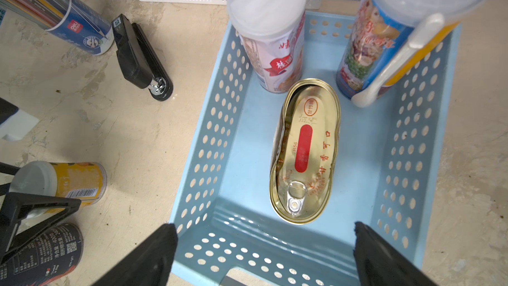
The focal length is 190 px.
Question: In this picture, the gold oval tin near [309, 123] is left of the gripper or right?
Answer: right

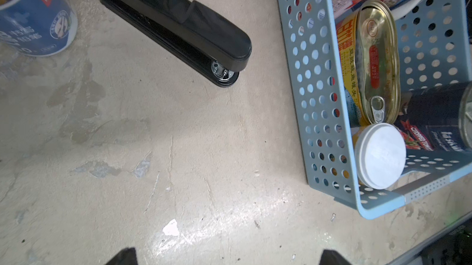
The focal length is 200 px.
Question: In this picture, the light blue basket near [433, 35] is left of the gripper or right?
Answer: right

